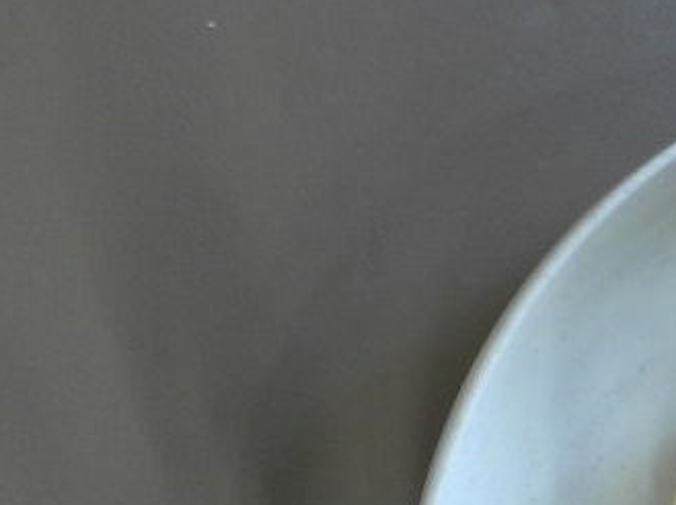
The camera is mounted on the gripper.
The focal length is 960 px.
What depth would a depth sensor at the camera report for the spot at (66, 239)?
16.6 cm
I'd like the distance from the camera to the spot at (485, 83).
17.9 cm
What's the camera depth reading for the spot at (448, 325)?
18.0 cm
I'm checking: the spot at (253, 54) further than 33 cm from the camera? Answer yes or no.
no
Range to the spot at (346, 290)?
17.6 cm
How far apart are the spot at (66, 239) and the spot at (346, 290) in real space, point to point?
5.0 cm
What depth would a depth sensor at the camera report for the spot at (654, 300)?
18.1 cm
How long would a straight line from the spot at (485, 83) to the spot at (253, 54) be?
4.4 cm
